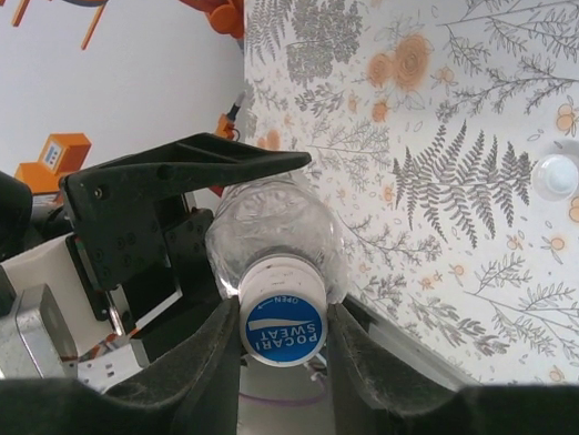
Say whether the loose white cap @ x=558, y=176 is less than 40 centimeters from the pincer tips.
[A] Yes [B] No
A
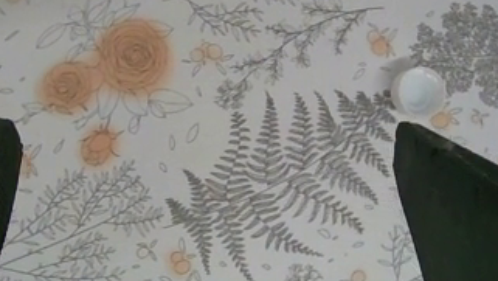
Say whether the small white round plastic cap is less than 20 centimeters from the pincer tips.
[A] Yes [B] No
B
